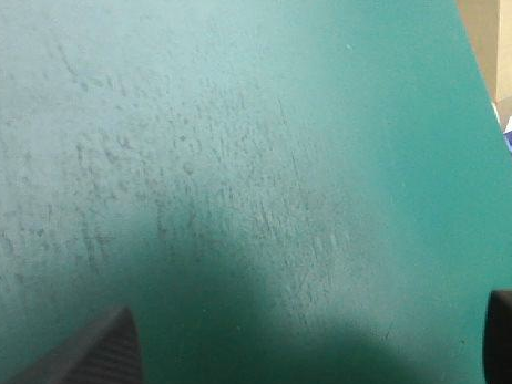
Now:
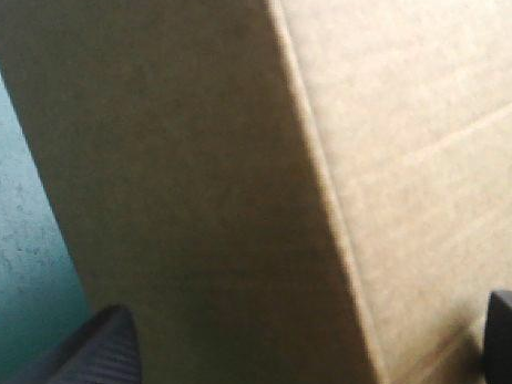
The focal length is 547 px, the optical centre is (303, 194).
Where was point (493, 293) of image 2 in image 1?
on the gripper
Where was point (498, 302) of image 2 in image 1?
on the gripper
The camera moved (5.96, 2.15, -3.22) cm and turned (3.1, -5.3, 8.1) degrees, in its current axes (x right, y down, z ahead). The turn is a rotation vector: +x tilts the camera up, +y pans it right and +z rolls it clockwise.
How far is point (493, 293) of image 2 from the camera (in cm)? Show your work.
Match in image 1: it moves with the camera, so can't triangulate
Depth by eye ≈ 11.4 cm
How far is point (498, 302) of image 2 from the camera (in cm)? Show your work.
Match in image 1: it moves with the camera, so can't triangulate
Depth by eye ≈ 11.1 cm
